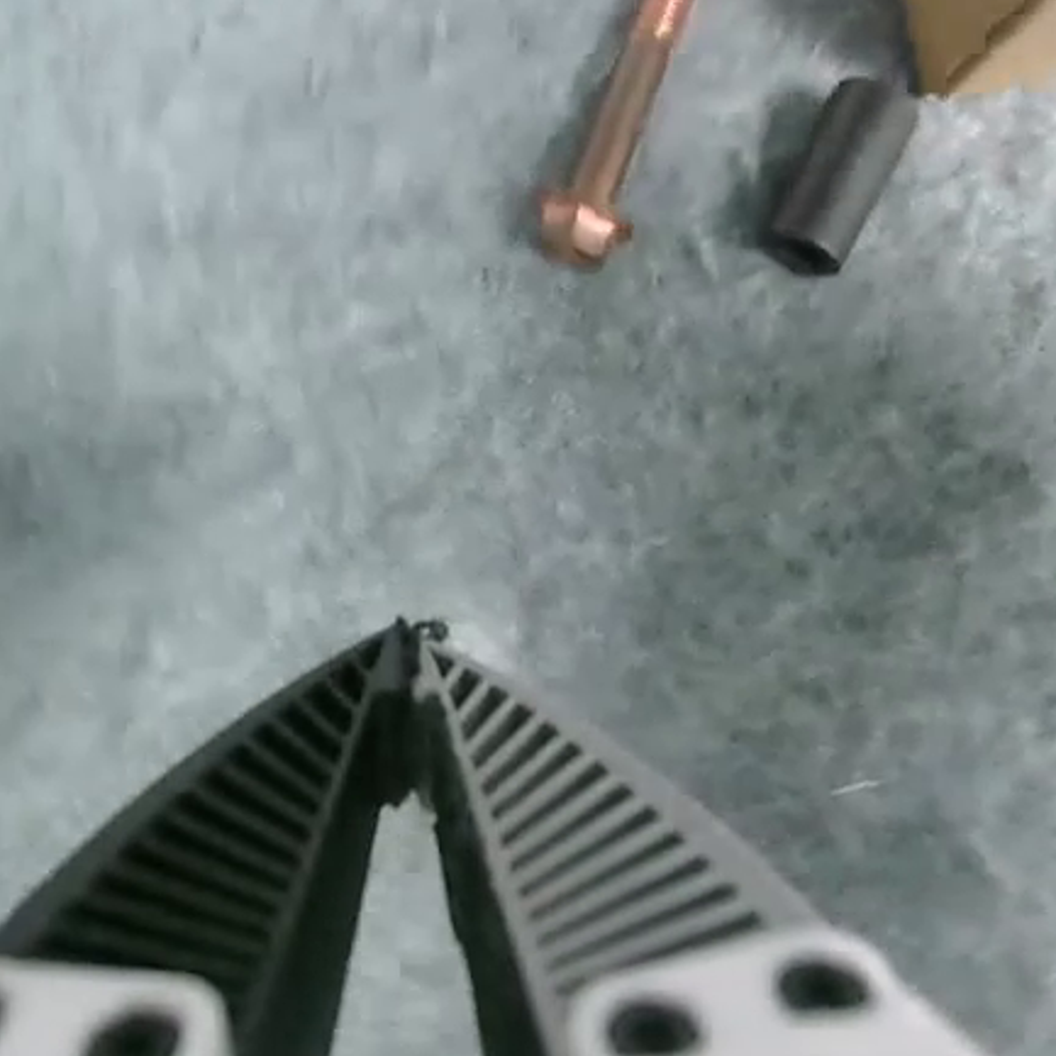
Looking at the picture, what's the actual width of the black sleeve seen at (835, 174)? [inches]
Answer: Something like 0.6 inches.
